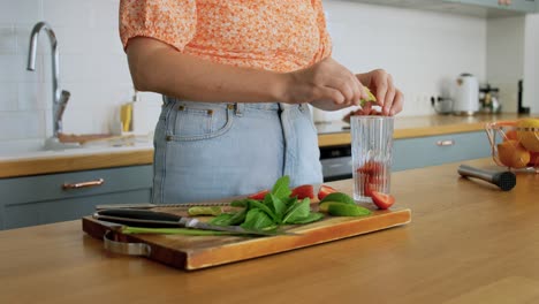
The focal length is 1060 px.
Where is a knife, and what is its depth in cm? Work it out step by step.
Position in the image: (172, 222)
Edges: (93, 213), (296, 234)
Span in pixels = sqrt((296 - 93)^2 + (234 - 213)^2) = 204 px
Actual span: about 28.4 cm
Distance = focal length * actual span / span in pixels = 1060 * 28.4 / 204 = 147.6 cm
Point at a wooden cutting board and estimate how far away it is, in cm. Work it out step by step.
Position in the image: (245, 245)
Edges: (89, 234), (409, 220)
Span in pixels = sqrt((409 - 89)^2 + (234 - 220)^2) = 320 px
Actual span: about 42.8 cm
Distance = focal length * actual span / span in pixels = 1060 * 42.8 / 320 = 141.8 cm
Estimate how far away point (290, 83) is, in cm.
163.7
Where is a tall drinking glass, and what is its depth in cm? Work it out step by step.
Position in the image: (371, 154)
Edges: (370, 200), (372, 116)
Span in pixels = sqrt((372 - 370)^2 + (200 - 116)^2) = 84 px
Actual span: about 13.4 cm
Distance = focal length * actual span / span in pixels = 1060 * 13.4 / 84 = 169.1 cm
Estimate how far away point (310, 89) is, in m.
1.609
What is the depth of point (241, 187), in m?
1.939
